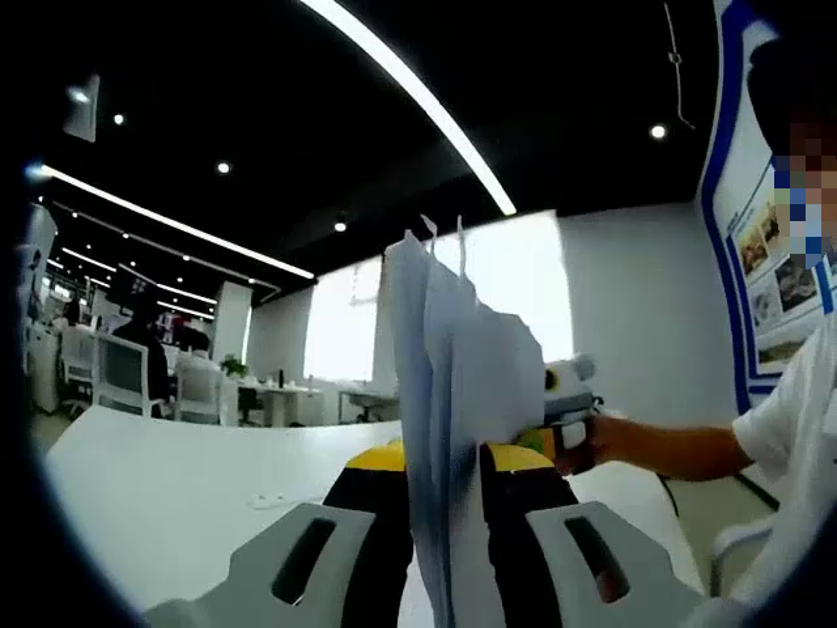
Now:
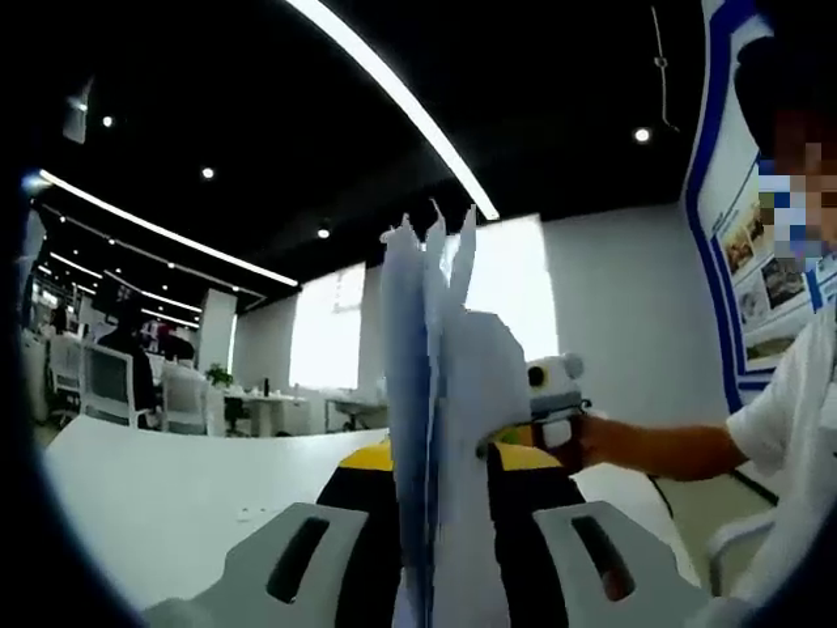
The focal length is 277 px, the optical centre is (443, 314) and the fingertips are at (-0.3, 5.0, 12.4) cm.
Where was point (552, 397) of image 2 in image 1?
[562, 399]
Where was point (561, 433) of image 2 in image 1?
[577, 434]
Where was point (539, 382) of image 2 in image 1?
[550, 385]
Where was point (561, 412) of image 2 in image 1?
[575, 414]
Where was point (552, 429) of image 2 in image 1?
[569, 431]
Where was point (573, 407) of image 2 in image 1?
[586, 409]
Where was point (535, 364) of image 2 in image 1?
[548, 367]
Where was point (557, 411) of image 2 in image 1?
[571, 413]
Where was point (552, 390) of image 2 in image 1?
[562, 393]
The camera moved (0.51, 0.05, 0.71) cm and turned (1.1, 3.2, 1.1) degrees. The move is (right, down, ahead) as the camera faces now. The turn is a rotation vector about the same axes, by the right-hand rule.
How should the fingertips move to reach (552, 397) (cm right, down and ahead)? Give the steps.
In image 1: (562, 399)
Lens distortion: small
Corrected for the turn = (562, 399) rotated by (-1.1, -3.2, -1.1) degrees = (546, 401)
Disparity in x = 546 - 552 = -6 px, too small to triangulate
Depth ~ 28.1 cm
Right of the camera ~ 12.1 cm
Down from the camera ~ 9.2 cm
Offset = (right, down, depth) - fingertips = (12.1, 9.2, 28.1) - (-0.3, 5.0, 12.4) = (12.4, 4.2, 15.7) cm
Between the fingers? no
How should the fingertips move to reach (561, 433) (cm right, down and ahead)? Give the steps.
In image 1: (577, 434)
Lens distortion: too large to triangulate
Depth ~ 21.4 cm
Right of the camera ~ 10.5 cm
Down from the camera ~ 10.6 cm
Offset = (right, down, depth) - fingertips = (10.5, 10.6, 21.4) - (-0.3, 5.0, 12.4) = (10.8, 5.6, 9.0) cm
Between the fingers? no
